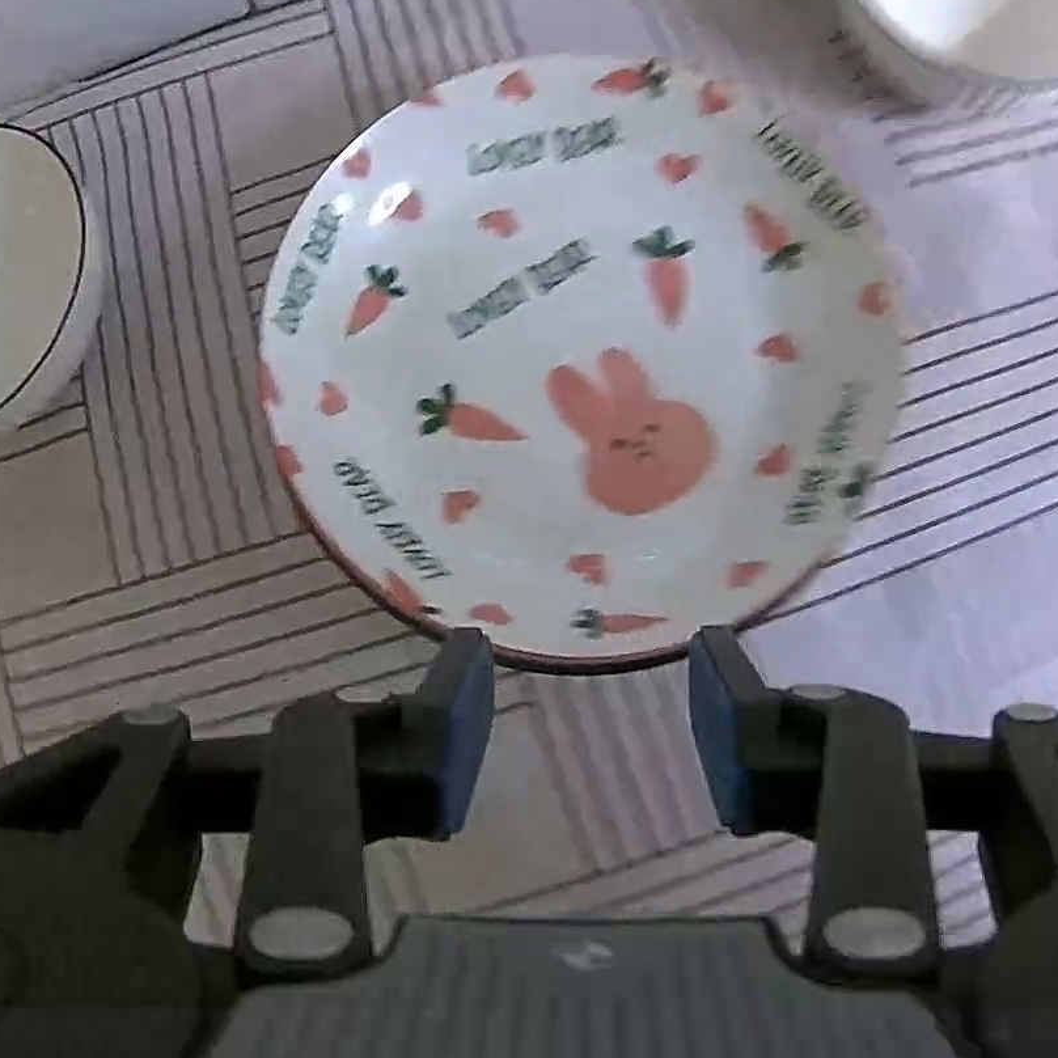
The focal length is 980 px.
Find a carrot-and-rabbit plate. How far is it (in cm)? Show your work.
Position in the image: (580, 321)
Edges: (263, 361), (898, 361)
Span in pixels = 898 - 263 = 635 px
True span: about 19.5 cm
Depth = focal length * true span / span in pixels = 980 * 19.5 / 635 = 30.1 cm
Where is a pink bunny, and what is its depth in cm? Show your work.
Position in the image: (652, 451)
Edges: (603, 351), (667, 504)
Span in pixels = sqrt((667 - 603)^2 + (504 - 351)^2) = 166 px
True span: about 5.4 cm
Depth = focal length * true span / span in pixels = 980 * 5.4 / 166 = 31.9 cm
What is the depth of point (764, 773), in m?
0.10
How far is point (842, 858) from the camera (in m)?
0.07
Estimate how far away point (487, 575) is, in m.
0.29
